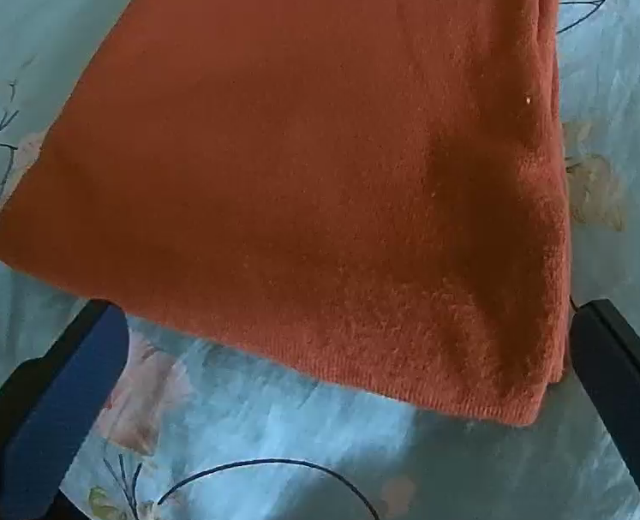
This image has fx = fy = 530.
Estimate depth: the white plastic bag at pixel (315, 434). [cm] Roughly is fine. not in view
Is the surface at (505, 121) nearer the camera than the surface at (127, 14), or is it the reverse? the surface at (505, 121)
